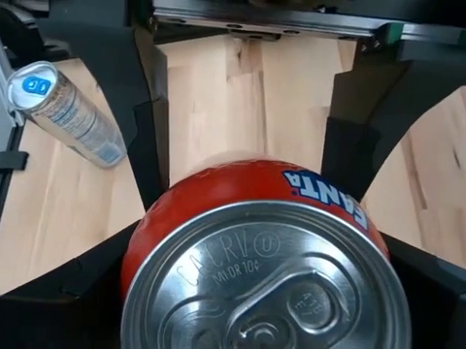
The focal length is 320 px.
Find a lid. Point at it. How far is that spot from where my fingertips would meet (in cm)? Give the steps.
Where the fingertips would meet: pixel (248, 230), depth ≈ 10.9 cm
Lid: pixel (265, 276), depth ≈ 6.4 cm
Forward = object depth - fingertip depth = 6.4 - 10.9 = -4.5 cm
Right of the fingertips ≈ -0.1 cm
Down from the fingertips ≈ 0.2 cm
Total distance = √(forward² + right² + down²) = √((-4.5)² + (-0.1)² + 0.2²) = 4.5 cm
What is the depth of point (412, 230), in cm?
29.3
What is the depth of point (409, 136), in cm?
32.7
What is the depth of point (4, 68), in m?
0.420
